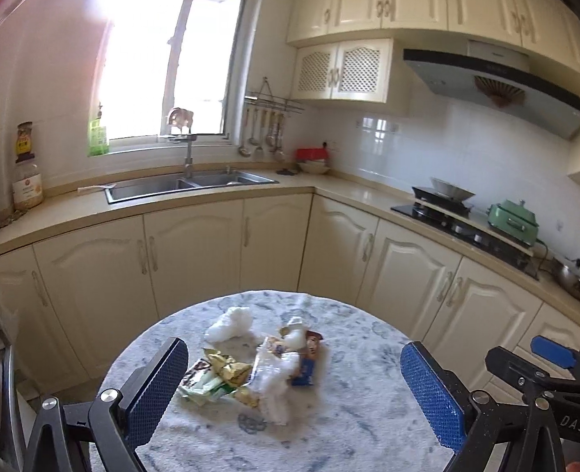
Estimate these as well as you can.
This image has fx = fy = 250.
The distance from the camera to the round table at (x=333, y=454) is 23 cm.
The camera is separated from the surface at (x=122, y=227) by 78 cm.
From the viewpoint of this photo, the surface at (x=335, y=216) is 133 cm away.
